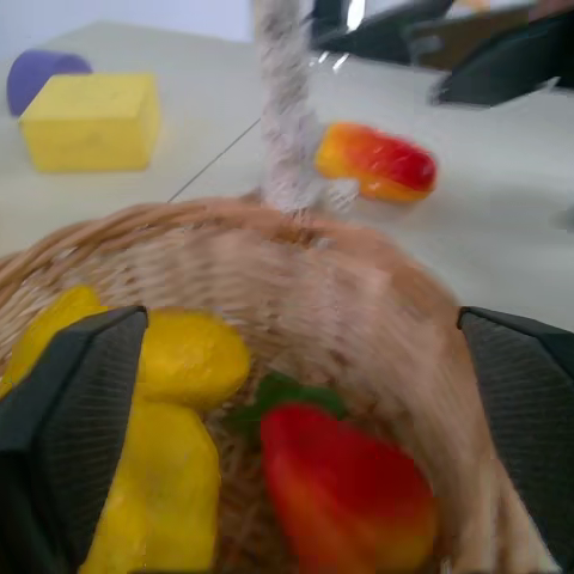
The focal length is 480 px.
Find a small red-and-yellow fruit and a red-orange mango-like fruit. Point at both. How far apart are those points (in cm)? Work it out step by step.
Small red-and-yellow fruit: pixel (350, 484), depth: about 14.1 cm
Red-orange mango-like fruit: pixel (379, 159), depth: about 35.8 cm
Gap in the image plane: about 17.0 cm
Depth gap = 35.8 - 14.1 = 21.7 cm
Distance = sqrt(gap in the image plane^2 + depth gap^2) = sqrt(17.0^2 + 21.7^2) = 27.6 cm
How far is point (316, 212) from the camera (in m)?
0.192
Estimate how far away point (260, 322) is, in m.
0.237
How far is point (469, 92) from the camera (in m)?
0.179
